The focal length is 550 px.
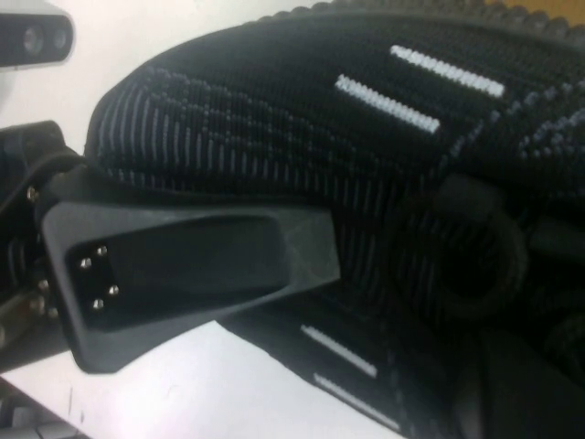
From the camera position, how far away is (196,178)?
0.472ft

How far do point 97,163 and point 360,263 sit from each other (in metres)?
0.076

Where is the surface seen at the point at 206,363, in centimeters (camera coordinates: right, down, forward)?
(-6.5, 11.4, 45.4)

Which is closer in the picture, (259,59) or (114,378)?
(259,59)

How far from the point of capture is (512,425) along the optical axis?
6.7 cm

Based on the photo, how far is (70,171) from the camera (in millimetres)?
149

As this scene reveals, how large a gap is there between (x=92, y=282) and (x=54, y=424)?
17.30 inches

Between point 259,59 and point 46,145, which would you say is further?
point 46,145

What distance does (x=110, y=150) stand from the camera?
149 millimetres

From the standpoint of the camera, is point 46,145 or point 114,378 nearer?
point 46,145

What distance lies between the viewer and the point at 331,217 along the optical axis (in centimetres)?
13.8

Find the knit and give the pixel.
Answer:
(273, 118)

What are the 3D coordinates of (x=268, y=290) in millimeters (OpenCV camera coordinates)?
(-4, 17, 145)

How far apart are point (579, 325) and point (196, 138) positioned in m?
0.095

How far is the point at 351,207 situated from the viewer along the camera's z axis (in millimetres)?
135

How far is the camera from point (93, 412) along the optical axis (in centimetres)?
50.1

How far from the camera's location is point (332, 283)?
144mm

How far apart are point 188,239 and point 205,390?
334mm
